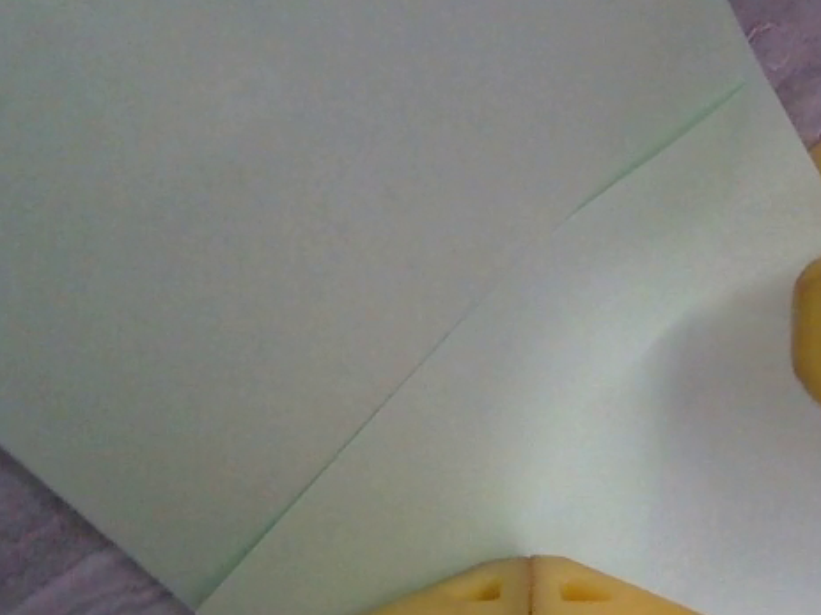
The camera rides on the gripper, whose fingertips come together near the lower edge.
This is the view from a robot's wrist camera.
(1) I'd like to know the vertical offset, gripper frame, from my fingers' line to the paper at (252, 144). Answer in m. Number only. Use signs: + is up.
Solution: 0.060
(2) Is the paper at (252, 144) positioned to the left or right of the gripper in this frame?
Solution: left
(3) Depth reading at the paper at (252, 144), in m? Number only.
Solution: 0.064
